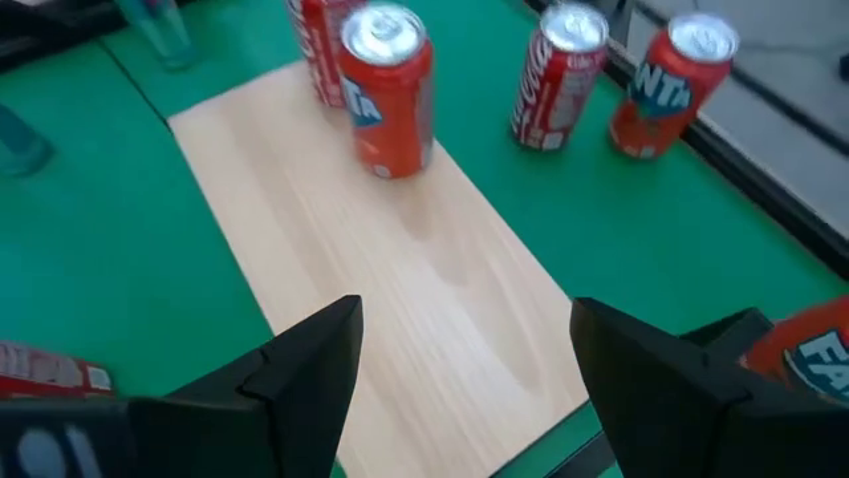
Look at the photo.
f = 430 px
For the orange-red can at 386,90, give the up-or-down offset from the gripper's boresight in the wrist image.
According to the wrist camera, the orange-red can at 386,90 sits relative to the claw's center line at 5.0 cm up.
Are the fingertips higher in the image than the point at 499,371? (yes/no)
Yes.
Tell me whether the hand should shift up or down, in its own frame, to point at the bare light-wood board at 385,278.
In the gripper frame, pointing straight at the bare light-wood board at 385,278 requires the gripper to move down.
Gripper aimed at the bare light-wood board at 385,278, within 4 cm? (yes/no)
No.
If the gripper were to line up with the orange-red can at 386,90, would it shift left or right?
Compared with the jaws, the orange-red can at 386,90 is off to the left.
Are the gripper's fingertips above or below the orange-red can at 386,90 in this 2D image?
In the 2D image, the gripper's fingertips are below the orange-red can at 386,90.
